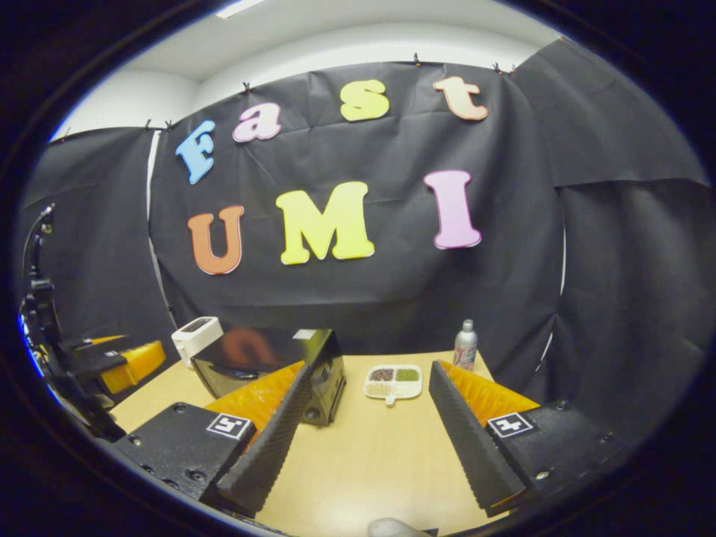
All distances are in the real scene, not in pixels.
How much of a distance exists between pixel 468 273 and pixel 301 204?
0.667 meters

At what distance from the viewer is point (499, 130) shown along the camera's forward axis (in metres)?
0.677

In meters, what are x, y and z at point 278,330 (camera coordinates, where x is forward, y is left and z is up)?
(0.630, 0.225, -0.195)

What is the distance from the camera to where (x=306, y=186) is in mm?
841

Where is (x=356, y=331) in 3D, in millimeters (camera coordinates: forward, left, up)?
(876, 5, -269)

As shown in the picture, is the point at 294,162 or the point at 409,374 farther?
the point at 294,162

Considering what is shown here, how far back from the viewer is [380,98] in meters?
0.779

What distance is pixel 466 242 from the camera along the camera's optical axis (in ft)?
2.518

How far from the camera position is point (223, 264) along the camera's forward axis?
0.913 metres

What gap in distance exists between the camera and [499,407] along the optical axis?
0.251ft

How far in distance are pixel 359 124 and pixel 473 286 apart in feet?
2.728

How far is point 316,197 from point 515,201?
0.745m

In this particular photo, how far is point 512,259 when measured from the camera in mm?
746

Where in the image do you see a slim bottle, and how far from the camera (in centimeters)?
(465, 345), 57.1 centimeters

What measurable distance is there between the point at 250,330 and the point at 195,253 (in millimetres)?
604

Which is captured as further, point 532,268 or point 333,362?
point 532,268

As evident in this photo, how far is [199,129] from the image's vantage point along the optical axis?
871 millimetres
